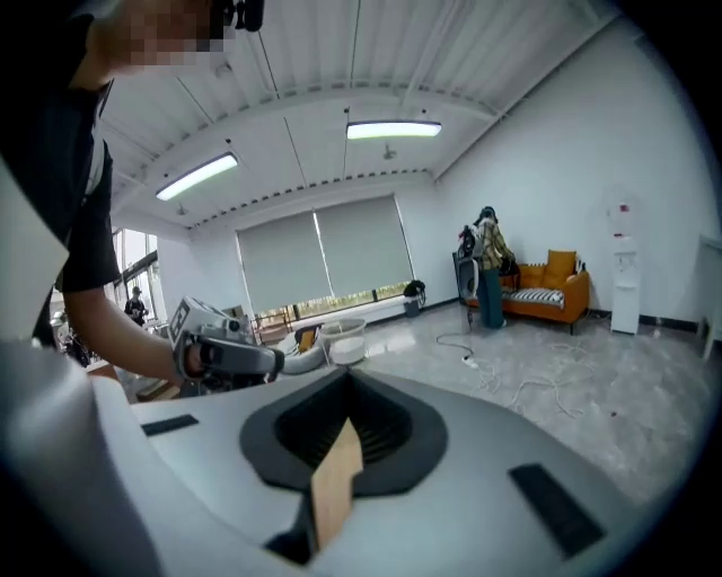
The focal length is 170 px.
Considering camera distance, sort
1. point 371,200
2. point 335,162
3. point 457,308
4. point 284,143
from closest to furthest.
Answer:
point 284,143, point 335,162, point 457,308, point 371,200

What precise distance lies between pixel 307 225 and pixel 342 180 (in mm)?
1152

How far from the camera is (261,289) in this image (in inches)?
127.79

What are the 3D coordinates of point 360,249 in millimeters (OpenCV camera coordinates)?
(169, -718, 3402)

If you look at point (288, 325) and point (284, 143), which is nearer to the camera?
point (284, 143)

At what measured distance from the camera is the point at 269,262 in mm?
3253

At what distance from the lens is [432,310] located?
3239mm

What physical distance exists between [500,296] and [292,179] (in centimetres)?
357.0

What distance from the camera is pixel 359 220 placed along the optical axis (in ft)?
11.08

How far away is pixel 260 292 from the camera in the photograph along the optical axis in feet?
10.64

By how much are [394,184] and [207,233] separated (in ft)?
13.71

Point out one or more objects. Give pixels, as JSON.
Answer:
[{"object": "sofa", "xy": [548, 287]}]

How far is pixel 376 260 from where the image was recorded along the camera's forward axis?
11.275 feet

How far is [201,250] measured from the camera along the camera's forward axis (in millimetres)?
2940

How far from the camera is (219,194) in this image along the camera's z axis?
7.306 feet

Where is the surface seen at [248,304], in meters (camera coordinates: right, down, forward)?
(-2.124, 0.415, 3.163)

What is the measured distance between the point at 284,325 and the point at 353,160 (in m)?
3.28

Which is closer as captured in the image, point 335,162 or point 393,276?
point 335,162
